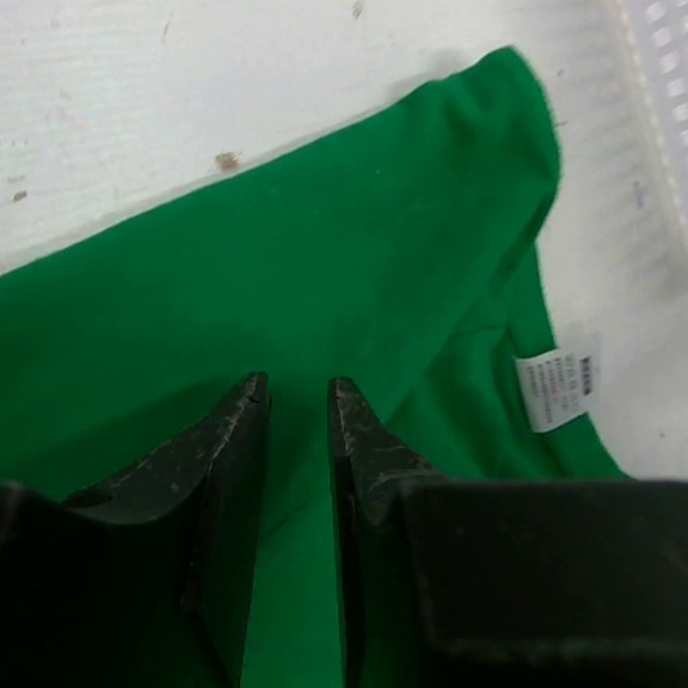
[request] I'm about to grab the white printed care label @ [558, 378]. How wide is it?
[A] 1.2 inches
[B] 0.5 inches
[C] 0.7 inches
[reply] A
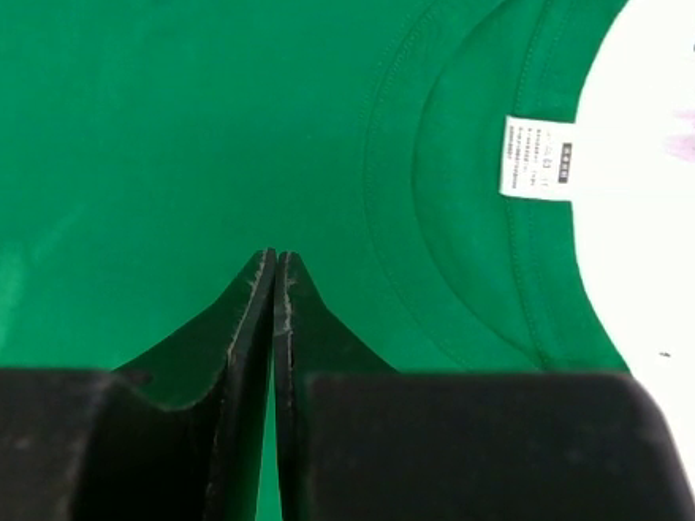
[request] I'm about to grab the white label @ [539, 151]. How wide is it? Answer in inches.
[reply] 1.1 inches
